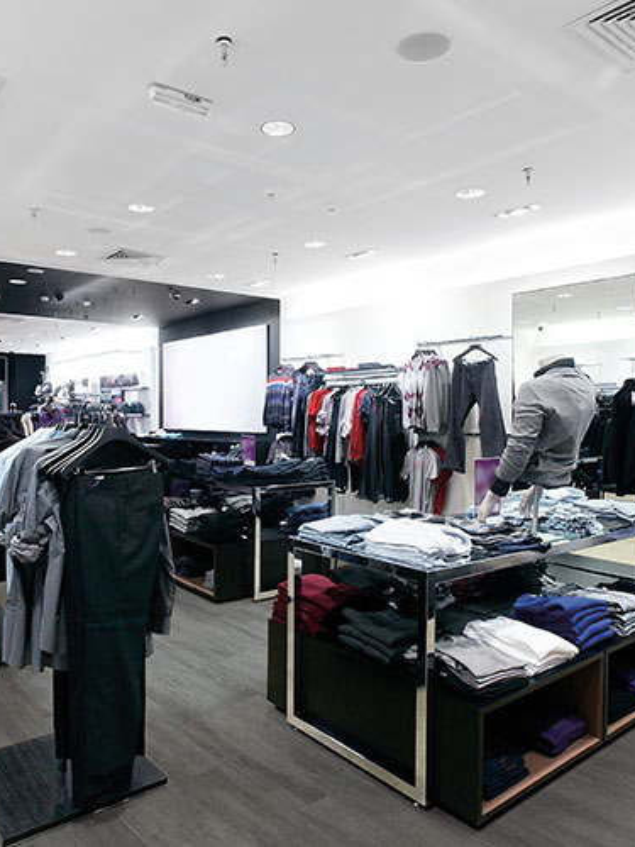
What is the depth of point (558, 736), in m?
2.703
